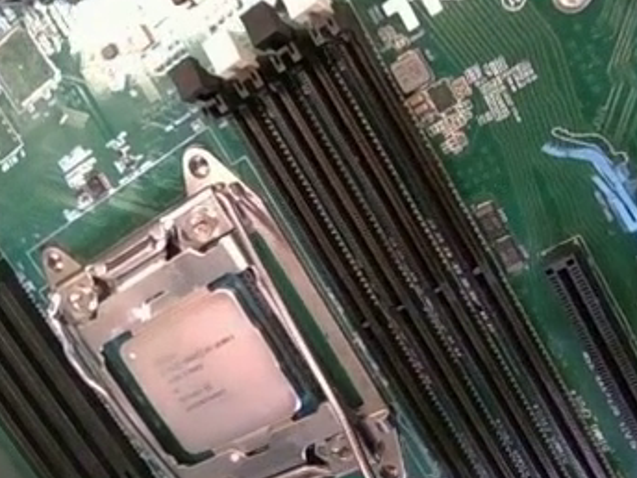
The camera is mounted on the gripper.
range to pixel x=67, y=189 = 0.203 meters.
direct distance pixel x=376, y=451–pixel x=391, y=171 = 0.076 meters.
Euclidean distance pixel x=145, y=210 to pixel x=67, y=189 = 0.024 meters.
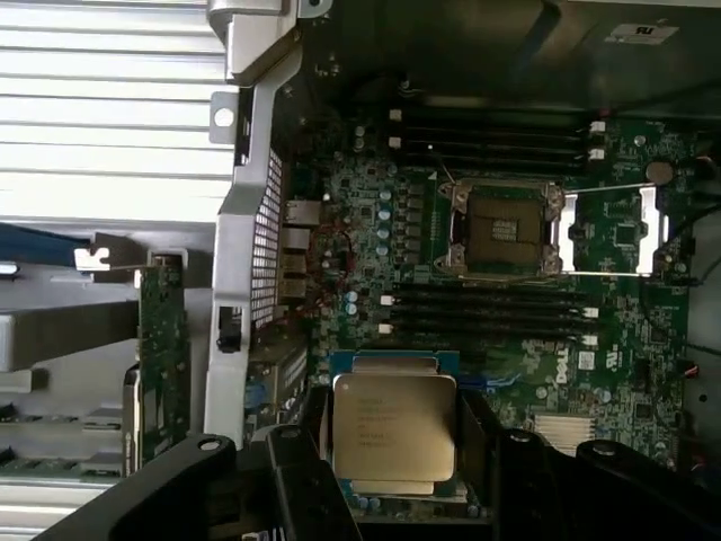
range to pixel x=130, y=182 = 0.362 meters.
direct distance pixel x=637, y=333–pixel x=130, y=182 = 0.421 meters.
Euclidean distance pixel x=442, y=258 to pixel x=47, y=214 = 0.325 meters.
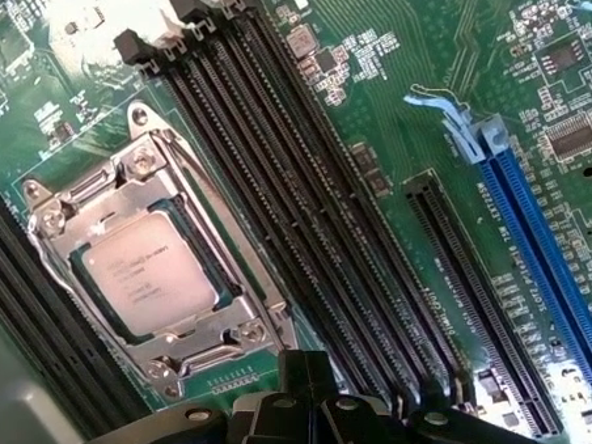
range to pixel x=36, y=354 = 0.215 meters.
direct distance pixel x=36, y=354–pixel x=166, y=426 = 0.145 meters.
Euclidean distance pixel x=388, y=147 to pixel x=346, y=328 = 0.063 meters.
